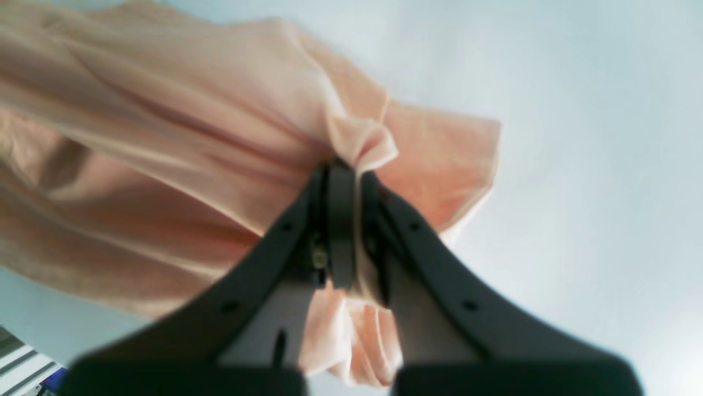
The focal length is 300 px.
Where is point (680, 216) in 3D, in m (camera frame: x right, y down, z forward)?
(0.247, 0.013, 0.222)

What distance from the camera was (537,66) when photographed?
0.687ft

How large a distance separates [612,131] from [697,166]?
0.250 feet

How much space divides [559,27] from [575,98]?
5.0 cm

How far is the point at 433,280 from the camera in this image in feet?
0.212

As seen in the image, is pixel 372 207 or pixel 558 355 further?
pixel 372 207

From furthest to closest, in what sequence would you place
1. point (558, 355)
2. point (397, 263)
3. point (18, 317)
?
1. point (18, 317)
2. point (397, 263)
3. point (558, 355)

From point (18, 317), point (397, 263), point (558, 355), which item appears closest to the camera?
point (558, 355)

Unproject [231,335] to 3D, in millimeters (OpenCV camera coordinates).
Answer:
(-20, 23, 51)

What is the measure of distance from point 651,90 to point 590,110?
0.051 meters

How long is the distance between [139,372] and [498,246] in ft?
0.720

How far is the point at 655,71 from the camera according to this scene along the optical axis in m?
0.216

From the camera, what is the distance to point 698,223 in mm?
223

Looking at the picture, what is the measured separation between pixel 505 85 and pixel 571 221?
0.356ft

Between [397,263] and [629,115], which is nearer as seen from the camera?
[397,263]

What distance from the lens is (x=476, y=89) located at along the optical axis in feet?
0.674

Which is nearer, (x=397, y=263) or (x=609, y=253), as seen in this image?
(x=397, y=263)

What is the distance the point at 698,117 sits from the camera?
220 mm

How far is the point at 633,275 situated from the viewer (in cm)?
22.1

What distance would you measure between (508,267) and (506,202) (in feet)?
0.154

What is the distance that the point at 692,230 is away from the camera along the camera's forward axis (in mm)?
223

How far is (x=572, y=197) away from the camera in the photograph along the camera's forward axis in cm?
21.5

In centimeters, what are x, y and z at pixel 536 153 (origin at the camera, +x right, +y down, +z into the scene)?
(13.0, -3.2, 21.2)
